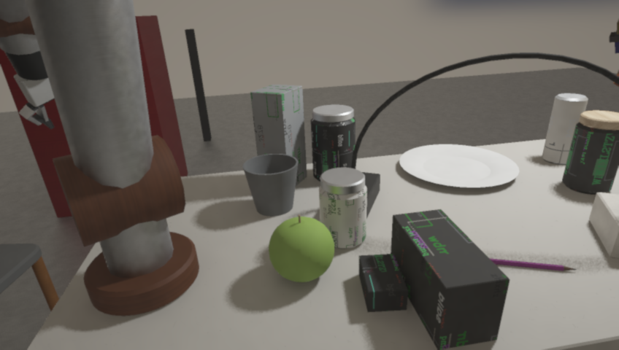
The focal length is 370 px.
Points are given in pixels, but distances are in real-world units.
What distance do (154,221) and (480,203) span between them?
503 millimetres

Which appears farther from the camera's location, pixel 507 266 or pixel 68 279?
pixel 68 279

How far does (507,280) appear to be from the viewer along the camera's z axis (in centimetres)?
34.1

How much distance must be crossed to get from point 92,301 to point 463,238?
425 mm

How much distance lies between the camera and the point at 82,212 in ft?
1.198

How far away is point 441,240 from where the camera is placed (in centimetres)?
39.9

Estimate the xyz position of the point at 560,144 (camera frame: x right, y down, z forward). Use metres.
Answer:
(0.494, -0.061, 0.733)

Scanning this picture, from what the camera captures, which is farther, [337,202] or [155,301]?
[337,202]

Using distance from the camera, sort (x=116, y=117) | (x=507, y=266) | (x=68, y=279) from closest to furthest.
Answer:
(x=116, y=117)
(x=507, y=266)
(x=68, y=279)

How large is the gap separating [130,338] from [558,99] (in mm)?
806

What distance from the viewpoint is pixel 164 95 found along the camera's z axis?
6.909 ft

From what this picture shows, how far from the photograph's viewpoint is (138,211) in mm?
400

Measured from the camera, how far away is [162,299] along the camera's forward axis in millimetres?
429

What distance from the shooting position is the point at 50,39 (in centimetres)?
28.8

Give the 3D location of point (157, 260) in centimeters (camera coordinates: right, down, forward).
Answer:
(-18.1, 10.2, 44.3)

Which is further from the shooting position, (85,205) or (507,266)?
(507,266)

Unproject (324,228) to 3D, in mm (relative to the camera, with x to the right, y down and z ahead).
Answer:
(18, 65, 455)

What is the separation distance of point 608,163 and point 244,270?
0.596m

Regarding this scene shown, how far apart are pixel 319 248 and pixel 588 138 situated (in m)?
0.494

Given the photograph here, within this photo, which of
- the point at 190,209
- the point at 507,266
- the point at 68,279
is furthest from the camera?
the point at 68,279

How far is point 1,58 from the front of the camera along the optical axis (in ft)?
5.608

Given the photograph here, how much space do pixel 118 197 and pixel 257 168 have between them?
285 mm

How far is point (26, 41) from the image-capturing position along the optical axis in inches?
25.39
